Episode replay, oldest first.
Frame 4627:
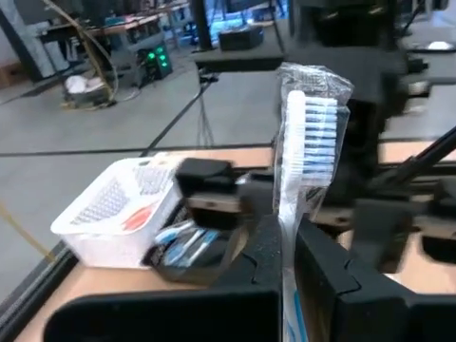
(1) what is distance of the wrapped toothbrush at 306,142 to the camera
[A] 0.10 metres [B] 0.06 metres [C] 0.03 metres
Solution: A
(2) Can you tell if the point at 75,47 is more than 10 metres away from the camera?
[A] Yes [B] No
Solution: B
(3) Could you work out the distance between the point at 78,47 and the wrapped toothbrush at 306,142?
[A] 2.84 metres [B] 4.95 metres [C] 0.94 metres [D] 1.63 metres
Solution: B
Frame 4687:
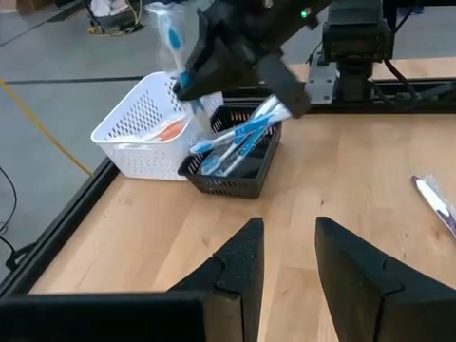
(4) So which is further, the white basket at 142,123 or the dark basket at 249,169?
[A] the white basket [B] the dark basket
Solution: A
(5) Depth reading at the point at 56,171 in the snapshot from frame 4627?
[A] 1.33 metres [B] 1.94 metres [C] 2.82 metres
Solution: C
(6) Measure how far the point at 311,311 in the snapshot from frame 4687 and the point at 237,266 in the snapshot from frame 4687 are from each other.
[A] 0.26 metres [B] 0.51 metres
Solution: A
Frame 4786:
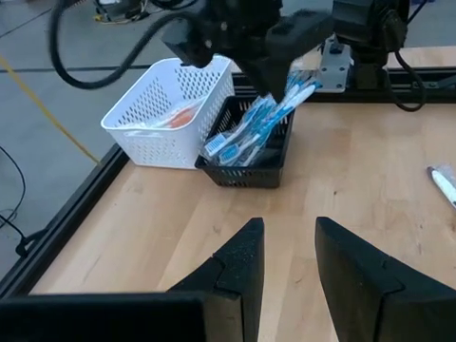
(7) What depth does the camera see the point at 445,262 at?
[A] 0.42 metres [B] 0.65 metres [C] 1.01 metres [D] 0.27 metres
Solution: D
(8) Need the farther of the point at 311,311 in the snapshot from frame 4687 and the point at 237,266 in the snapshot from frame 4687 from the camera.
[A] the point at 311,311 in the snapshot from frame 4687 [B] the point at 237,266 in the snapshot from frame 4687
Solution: A
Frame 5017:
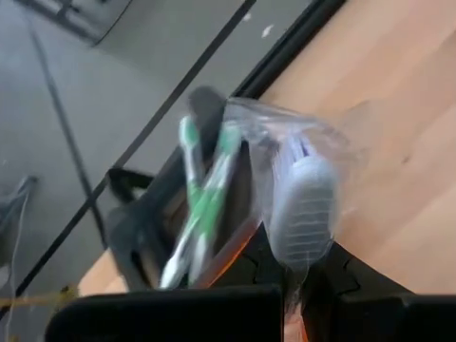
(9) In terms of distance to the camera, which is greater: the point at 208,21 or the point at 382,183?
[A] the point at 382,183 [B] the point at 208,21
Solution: B
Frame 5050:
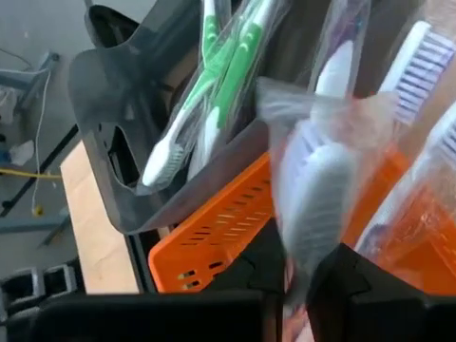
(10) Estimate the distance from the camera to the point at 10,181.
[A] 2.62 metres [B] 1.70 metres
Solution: A
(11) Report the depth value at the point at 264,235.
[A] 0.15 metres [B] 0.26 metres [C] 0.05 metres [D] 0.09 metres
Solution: D
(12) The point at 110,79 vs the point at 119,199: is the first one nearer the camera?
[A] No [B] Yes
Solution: A
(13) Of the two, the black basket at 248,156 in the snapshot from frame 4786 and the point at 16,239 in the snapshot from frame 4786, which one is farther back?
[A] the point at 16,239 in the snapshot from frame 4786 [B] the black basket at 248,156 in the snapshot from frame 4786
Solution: A
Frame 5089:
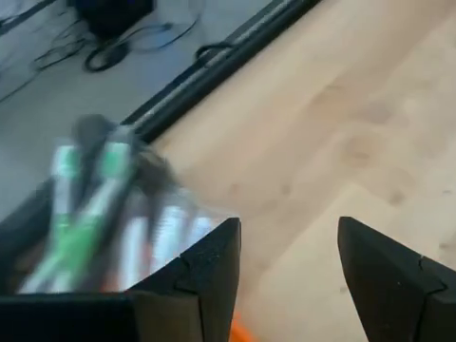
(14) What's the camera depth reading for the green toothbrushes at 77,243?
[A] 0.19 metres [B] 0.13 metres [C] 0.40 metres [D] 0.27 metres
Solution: D
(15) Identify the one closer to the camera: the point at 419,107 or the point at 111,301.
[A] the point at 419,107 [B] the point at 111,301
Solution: B
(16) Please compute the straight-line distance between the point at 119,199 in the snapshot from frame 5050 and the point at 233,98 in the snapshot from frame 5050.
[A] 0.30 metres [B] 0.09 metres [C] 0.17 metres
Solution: B
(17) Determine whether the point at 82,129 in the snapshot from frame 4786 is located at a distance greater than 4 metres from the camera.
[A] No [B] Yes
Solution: A
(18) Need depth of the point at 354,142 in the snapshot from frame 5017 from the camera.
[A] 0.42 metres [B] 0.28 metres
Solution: B
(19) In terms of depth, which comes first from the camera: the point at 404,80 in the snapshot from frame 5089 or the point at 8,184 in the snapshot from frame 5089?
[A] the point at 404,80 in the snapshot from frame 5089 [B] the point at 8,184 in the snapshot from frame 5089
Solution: A
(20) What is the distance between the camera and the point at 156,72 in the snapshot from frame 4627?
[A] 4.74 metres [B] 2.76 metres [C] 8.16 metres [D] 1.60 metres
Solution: A
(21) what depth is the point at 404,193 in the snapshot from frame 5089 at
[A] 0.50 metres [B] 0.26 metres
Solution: B
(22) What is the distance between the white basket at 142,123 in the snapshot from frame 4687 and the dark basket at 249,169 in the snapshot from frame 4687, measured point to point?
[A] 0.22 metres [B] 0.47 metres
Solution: A
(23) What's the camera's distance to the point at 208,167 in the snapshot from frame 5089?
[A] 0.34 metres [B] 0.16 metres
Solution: A
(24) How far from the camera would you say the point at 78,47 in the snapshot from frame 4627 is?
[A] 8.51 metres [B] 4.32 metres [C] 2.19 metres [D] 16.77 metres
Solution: B
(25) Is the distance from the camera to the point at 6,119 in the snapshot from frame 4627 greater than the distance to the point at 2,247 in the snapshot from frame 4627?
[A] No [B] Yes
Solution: B
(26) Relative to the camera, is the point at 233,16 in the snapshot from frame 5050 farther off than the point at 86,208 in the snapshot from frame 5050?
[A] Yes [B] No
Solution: B
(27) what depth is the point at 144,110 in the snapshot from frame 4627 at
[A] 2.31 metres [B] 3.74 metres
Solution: B
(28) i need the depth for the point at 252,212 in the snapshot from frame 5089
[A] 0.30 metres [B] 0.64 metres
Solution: A
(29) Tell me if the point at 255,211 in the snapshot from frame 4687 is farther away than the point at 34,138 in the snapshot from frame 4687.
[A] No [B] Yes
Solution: A
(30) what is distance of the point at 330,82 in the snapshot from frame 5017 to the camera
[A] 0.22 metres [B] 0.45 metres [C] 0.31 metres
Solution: C
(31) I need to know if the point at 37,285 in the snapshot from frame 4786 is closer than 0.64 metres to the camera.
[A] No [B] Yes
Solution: B
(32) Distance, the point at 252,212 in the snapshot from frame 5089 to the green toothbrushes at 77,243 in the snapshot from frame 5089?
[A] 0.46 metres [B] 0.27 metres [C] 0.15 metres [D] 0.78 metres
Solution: C
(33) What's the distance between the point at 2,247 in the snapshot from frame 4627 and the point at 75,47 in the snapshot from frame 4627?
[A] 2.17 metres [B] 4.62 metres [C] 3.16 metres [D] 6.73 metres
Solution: C
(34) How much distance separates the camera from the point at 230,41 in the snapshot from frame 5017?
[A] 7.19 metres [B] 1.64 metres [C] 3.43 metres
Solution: B
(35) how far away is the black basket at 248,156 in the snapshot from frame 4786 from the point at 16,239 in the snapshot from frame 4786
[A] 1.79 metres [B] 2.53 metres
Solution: A
